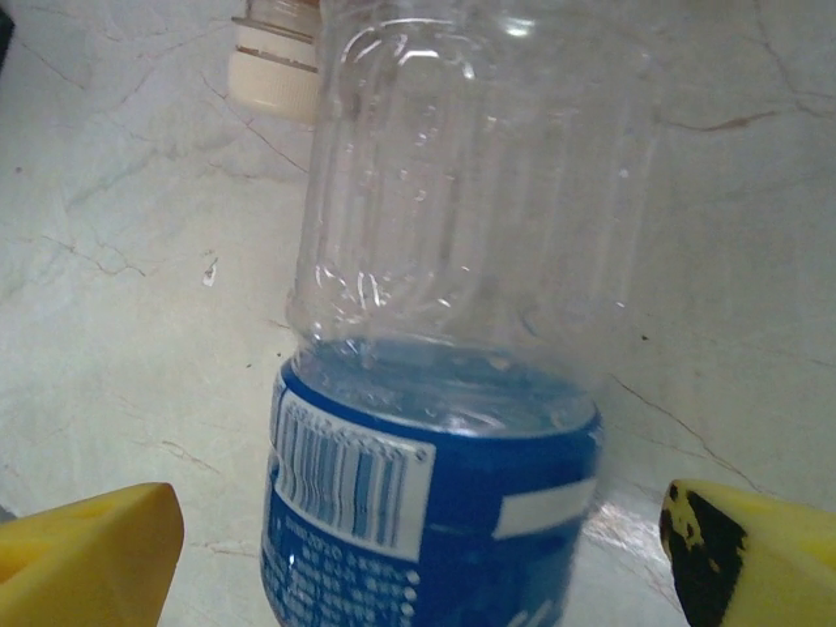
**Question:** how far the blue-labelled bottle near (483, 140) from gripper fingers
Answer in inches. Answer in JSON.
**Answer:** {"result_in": 3.5}

